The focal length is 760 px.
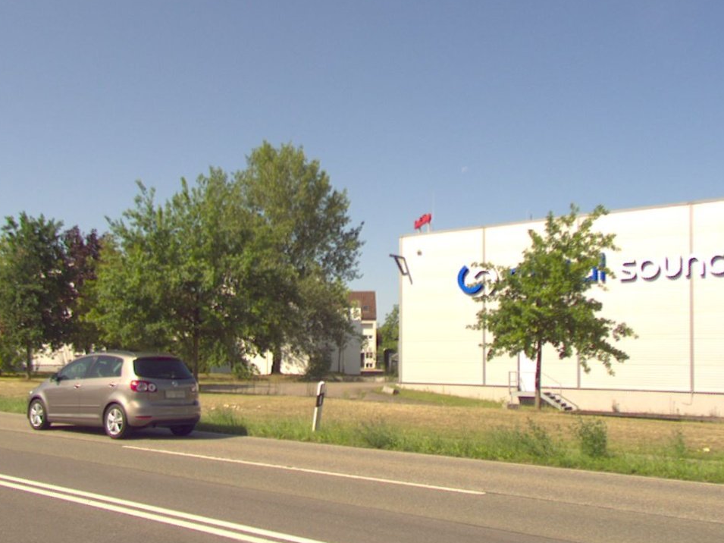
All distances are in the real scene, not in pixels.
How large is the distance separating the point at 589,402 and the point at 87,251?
36588 mm

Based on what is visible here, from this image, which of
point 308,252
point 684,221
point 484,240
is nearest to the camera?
point 684,221

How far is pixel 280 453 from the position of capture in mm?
11805

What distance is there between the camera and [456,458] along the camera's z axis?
38.5 feet

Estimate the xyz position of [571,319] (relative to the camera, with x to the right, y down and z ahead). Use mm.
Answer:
(5562, 1286, 21079)

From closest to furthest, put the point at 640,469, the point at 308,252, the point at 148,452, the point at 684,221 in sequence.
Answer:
the point at 640,469 → the point at 148,452 → the point at 684,221 → the point at 308,252

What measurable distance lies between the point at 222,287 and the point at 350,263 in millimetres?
26946

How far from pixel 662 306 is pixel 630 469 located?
27521mm

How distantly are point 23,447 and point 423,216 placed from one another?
113 feet

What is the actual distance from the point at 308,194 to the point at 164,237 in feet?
98.7

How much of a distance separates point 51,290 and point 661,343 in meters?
30.0

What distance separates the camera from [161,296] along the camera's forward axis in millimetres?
25535

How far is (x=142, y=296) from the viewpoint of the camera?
25.3m

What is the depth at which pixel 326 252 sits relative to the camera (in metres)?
54.9

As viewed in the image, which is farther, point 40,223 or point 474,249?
point 474,249

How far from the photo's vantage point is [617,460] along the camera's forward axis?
35.8ft

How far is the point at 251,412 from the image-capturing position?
12.5 meters

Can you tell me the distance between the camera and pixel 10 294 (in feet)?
120

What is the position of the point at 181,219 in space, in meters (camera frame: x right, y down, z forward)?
(-7.31, -2.05, 30.12)

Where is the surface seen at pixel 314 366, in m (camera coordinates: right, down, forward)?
(-3.62, 6.77, 55.21)

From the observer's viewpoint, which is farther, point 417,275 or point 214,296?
point 417,275

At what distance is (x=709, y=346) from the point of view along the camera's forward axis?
114ft
